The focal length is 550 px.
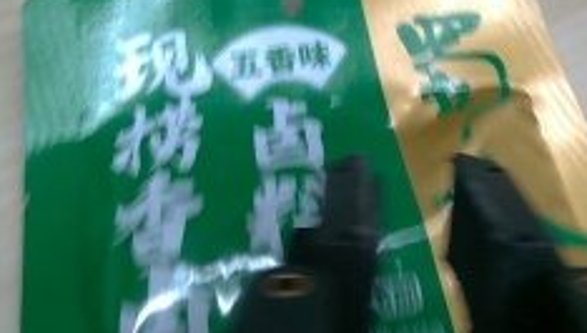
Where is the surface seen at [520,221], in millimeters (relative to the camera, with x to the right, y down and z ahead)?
(34, 8, 78)

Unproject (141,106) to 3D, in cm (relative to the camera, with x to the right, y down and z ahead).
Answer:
(-4.2, -1.7, 16.1)

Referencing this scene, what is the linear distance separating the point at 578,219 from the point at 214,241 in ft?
0.325

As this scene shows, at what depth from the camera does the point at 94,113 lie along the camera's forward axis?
0.165 m

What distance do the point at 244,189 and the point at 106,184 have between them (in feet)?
0.119

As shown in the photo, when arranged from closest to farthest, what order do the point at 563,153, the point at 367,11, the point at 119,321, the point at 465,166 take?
1. the point at 465,166
2. the point at 119,321
3. the point at 563,153
4. the point at 367,11

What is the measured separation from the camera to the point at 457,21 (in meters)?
0.173

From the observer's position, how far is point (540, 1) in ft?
0.611

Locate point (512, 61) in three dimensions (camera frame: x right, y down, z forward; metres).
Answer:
(0.071, -0.034, 0.168)

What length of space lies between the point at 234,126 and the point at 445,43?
0.072m

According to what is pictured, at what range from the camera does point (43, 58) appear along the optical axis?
17.9 cm

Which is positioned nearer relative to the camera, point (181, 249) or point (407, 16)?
point (181, 249)

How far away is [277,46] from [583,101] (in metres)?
0.099

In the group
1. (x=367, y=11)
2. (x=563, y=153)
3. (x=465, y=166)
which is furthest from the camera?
(x=367, y=11)

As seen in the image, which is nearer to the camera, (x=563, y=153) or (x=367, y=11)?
(x=563, y=153)

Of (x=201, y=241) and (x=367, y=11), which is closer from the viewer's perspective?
(x=201, y=241)

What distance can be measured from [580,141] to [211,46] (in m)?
0.116

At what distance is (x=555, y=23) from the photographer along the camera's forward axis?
0.593 feet

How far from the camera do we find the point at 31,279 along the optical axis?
150 mm

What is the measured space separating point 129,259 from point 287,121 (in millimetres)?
55

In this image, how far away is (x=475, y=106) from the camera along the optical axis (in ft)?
0.525

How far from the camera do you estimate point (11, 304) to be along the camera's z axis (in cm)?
15.2

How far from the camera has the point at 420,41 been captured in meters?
0.169
